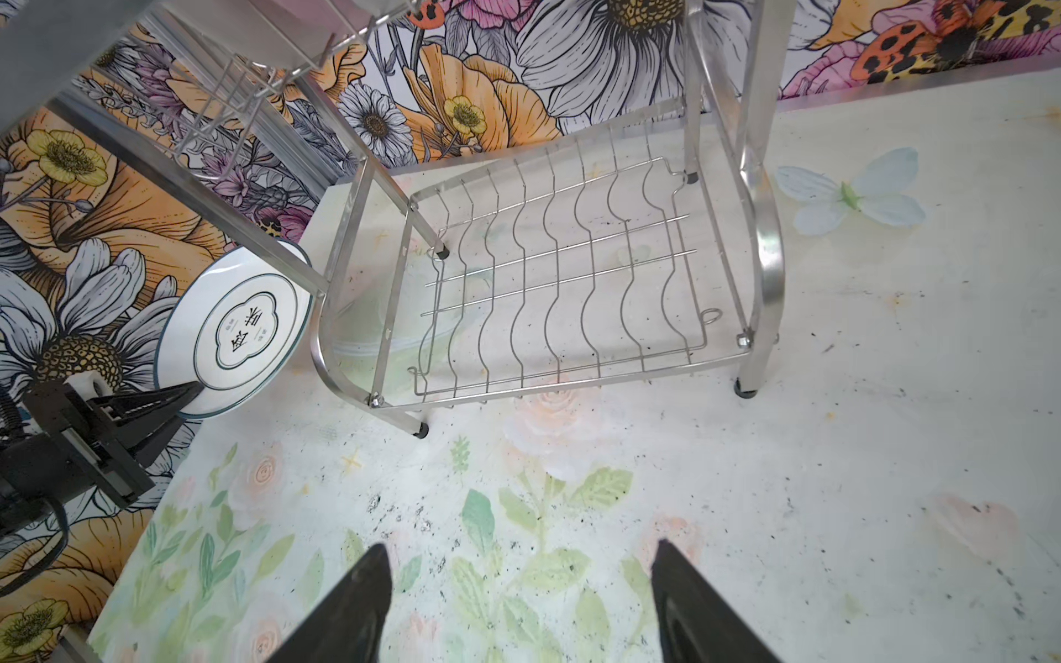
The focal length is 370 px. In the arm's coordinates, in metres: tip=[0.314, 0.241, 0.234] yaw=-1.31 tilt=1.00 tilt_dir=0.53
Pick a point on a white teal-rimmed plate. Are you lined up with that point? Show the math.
White teal-rimmed plate: at (234, 330)
Going straight down, the gripper lands at: (635, 556)
Gap right in the image ~ -0.373 m
Gap up in the image ~ 0.195 m
Image right, in the arm's axes = (cos(yaw), sin(yaw)) = (cos(-1.31), sin(-1.31)) = (0.258, -0.966)
Image up, in the arm's axes = (-sin(yaw), cos(yaw)) = (0.966, 0.258)
Move = gap right * image right + gap up * image up = -0.373 * (0.258, -0.966) + 0.195 * (0.966, 0.258) = (0.092, 0.411) m
Target = tip + move = (0.314, 0.241) + (0.092, 0.411) = (0.406, 0.652) m
Distance to move = sqrt(0.092**2 + 0.411**2) = 0.421 m
Lined up (within 0.02 m)? 0.421 >= 0.02, so no
